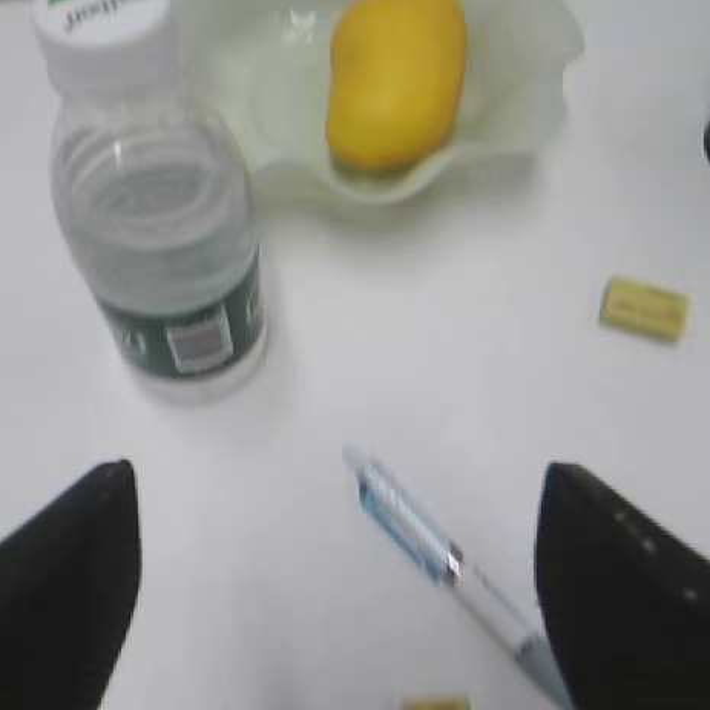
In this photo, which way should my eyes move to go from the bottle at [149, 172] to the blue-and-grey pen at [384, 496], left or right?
right
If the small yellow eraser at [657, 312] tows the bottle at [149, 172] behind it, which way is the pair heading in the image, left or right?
right
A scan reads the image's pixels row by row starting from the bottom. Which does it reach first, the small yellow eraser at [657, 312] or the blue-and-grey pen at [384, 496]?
the blue-and-grey pen
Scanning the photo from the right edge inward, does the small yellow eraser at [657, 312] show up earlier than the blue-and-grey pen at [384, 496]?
yes
